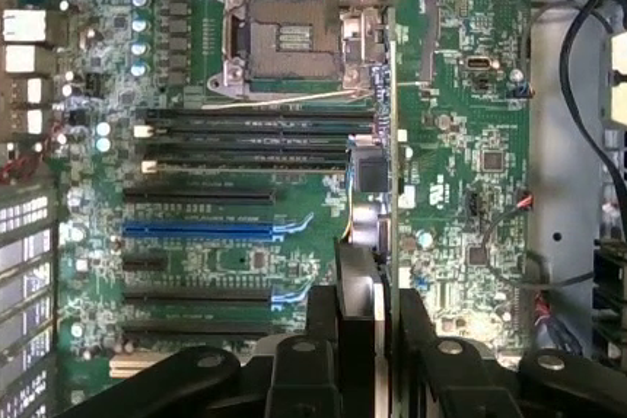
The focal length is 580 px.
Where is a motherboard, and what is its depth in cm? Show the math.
Location: (255, 114)
Opposite edges: (48, 145), (527, 145)
Apparent span = 527 - 48 = 479 px
Real span ~ 28.7 cm
Depth = focal length * real span / apparent span = 580 * 28.7 / 479 = 34.8 cm
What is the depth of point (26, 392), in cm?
31.4
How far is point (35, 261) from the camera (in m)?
0.32
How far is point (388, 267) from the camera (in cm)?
14.1
